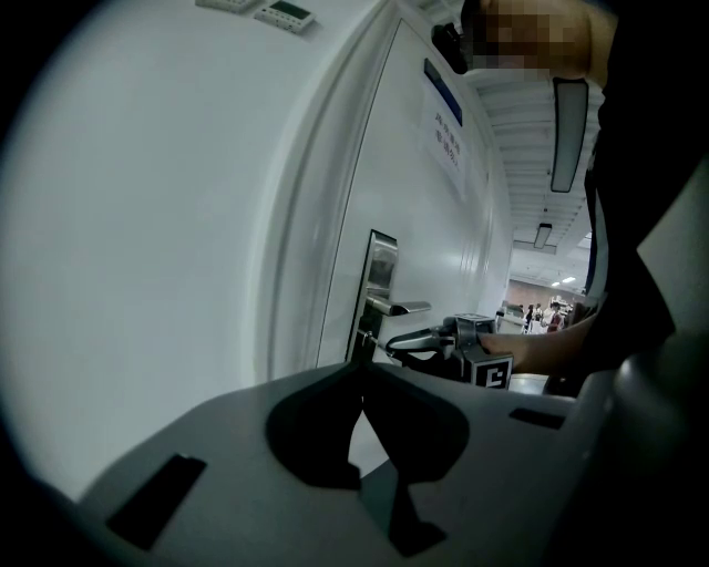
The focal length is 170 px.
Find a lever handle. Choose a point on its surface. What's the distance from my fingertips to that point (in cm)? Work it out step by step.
Where the fingertips would meet: pixel (368, 359), depth ≈ 11.0 cm
Lever handle: pixel (382, 306), depth ≈ 28.9 cm
Ahead = object depth - fingertip depth = 28.9 - 11.0 = 17.9 cm
Right of the fingertips ≈ 3.8 cm
Down from the fingertips ≈ -1.1 cm
Total distance = sqrt(ahead^2 + right^2 + down^2) = sqrt(17.9^2 + 3.8^2 + (-1.1)^2) = 18.3 cm
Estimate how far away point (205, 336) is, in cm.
14.7
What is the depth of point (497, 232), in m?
1.056
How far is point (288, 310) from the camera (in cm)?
19.8
